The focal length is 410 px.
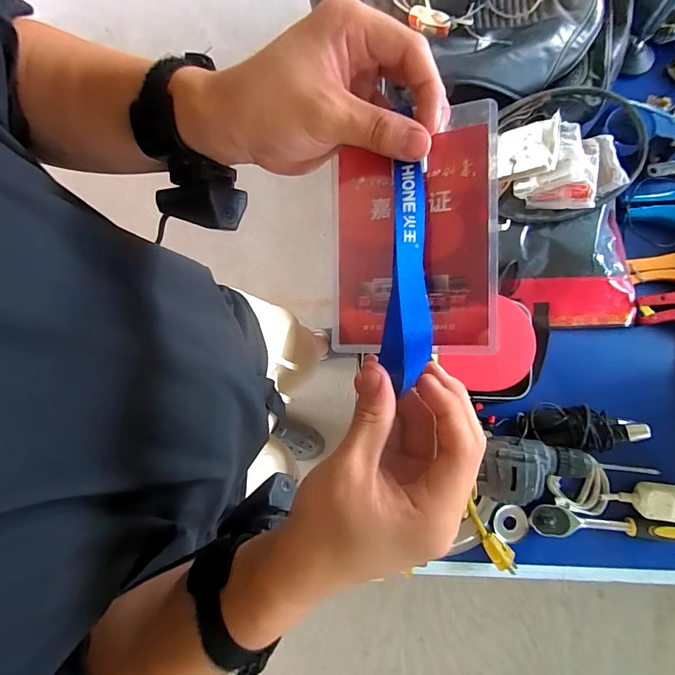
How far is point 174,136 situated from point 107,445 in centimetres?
19.6

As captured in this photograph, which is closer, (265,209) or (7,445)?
(7,445)

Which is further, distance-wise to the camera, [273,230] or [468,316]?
[273,230]

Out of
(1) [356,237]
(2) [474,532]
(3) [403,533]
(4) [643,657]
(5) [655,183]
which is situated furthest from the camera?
(4) [643,657]

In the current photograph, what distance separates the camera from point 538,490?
0.526 m

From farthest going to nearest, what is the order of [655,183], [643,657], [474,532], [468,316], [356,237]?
[643,657] > [655,183] > [474,532] > [356,237] > [468,316]

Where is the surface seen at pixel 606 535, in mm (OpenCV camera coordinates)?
(401, 296, 598)

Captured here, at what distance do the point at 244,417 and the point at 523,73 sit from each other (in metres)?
0.749

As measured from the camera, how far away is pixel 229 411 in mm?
377

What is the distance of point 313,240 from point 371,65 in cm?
135.4

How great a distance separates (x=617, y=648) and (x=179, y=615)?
4.828 feet

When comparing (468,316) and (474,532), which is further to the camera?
(474,532)

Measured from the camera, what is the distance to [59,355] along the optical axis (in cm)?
22.1

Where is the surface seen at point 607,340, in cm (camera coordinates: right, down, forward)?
(44.7, 0.5, 66.0)

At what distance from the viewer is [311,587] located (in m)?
0.203

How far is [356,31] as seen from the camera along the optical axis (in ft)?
0.682

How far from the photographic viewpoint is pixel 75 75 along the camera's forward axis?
279 mm

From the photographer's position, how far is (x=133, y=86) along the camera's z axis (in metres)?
0.264

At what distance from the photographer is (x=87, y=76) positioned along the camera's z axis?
27.6 centimetres

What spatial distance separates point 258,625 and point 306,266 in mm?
1399

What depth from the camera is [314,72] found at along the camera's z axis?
8.42 inches

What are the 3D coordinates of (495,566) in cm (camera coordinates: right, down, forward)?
(22.5, 32.5, 57.3)

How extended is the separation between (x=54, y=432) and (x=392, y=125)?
23.9 centimetres
